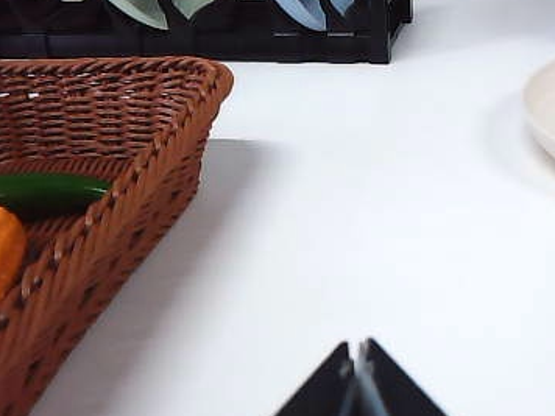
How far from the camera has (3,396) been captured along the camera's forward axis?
25.3 cm

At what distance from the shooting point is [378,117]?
48.8 centimetres

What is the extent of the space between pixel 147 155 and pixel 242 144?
16.0 centimetres

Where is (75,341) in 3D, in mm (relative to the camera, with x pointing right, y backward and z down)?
(-84, -306, 56)

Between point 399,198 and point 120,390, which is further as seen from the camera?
point 399,198

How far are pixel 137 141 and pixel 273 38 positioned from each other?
0.681 ft

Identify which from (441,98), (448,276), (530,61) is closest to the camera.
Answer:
(448,276)

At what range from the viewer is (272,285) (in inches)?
13.25

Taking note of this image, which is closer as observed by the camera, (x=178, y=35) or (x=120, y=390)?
(x=120, y=390)

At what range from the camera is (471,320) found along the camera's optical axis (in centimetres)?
29.4

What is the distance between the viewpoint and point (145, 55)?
646mm

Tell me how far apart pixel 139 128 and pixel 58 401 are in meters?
0.190

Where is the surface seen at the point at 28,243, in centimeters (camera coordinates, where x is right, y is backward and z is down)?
(-12.4, -37.1, 1.8)

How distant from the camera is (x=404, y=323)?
0.981ft

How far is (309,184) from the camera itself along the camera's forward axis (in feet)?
1.371

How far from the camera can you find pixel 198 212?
16.02 inches

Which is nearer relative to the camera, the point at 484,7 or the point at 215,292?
the point at 215,292

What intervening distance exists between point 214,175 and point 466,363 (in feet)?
0.725

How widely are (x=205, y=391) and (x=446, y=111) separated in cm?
28.3

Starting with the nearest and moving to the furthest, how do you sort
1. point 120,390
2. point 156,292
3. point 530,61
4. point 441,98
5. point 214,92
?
point 120,390
point 156,292
point 214,92
point 441,98
point 530,61

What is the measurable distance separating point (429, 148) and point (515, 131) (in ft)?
0.191

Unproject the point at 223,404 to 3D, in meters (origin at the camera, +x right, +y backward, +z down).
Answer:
(-0.021, -0.276, 0.076)

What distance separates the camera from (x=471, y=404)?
0.255 m
